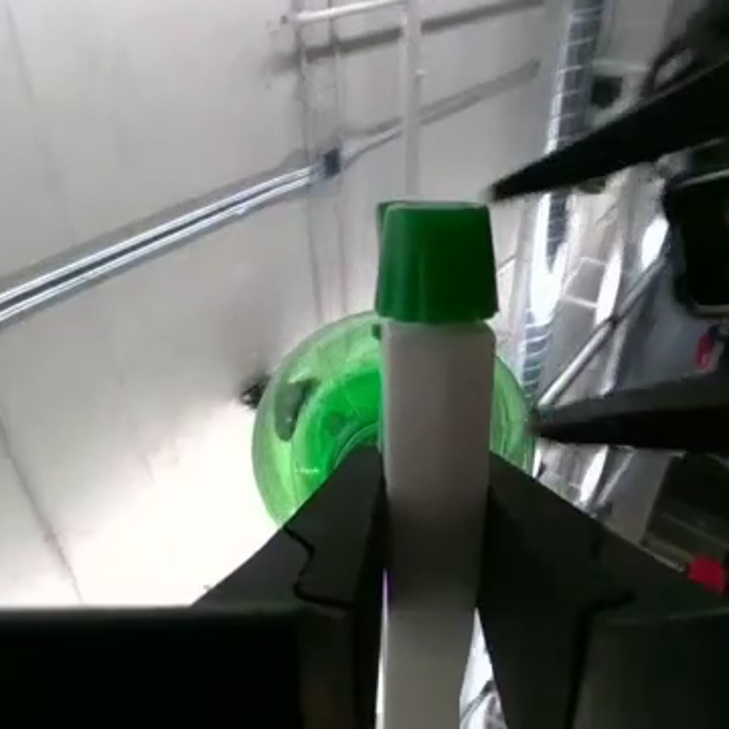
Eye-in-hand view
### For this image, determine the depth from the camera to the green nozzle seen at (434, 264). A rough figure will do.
8 centimeters

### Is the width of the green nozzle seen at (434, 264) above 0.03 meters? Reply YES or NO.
NO

